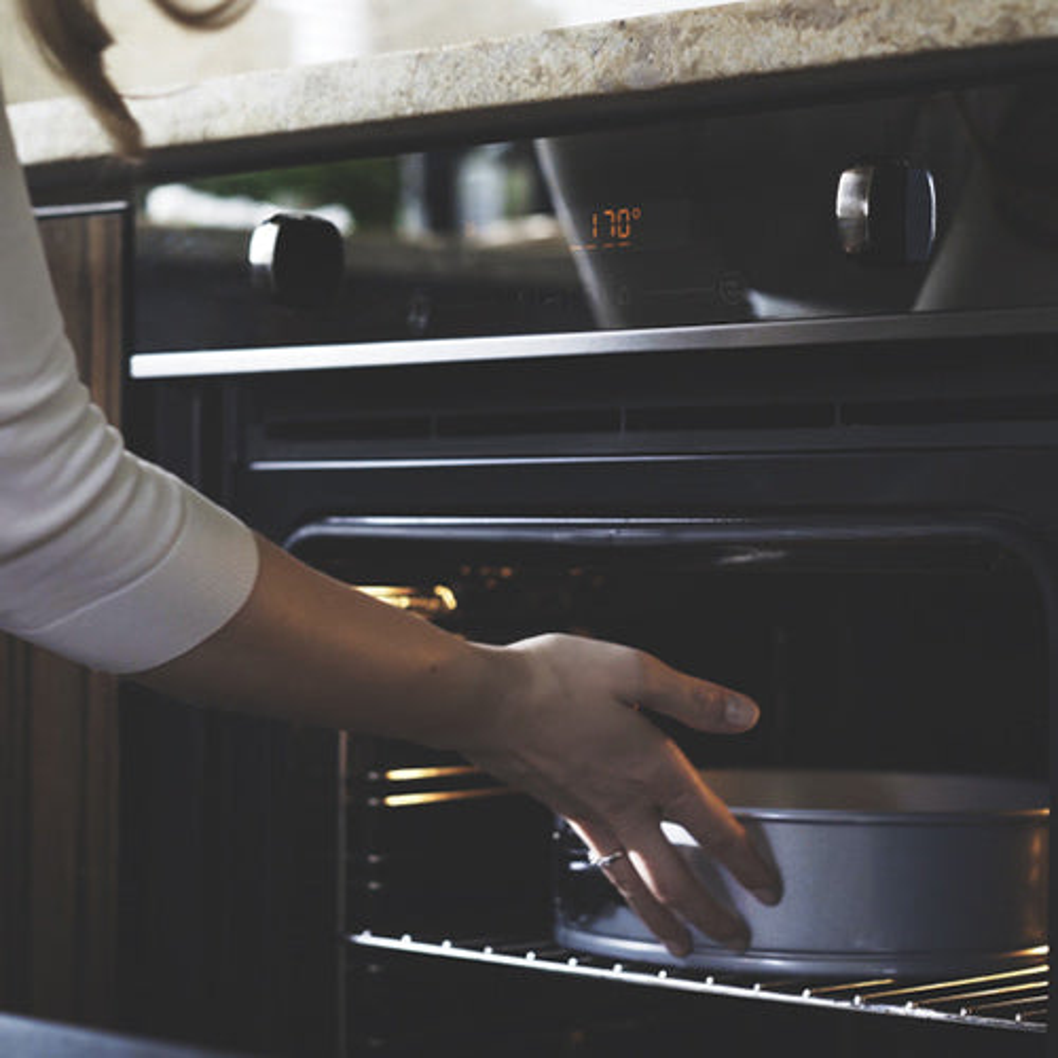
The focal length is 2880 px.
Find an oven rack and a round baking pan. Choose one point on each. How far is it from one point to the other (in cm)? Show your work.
Oven rack: pixel (836, 995), depth ≈ 152.8 cm
Round baking pan: pixel (851, 877), depth ≈ 154.5 cm
Offset across the image ≈ 6.2 cm
Depth offset = 154.5 - 152.8 = 1.7 cm
Straight-line distance = √(offset across the image² + depth offset²) = √(6.2² + 1.7²) = 6.4 cm
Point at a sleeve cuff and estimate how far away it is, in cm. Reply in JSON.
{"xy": [166, 597], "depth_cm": 134.3}
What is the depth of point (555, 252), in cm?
154.0
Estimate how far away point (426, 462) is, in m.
1.628
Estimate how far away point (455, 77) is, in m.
1.576
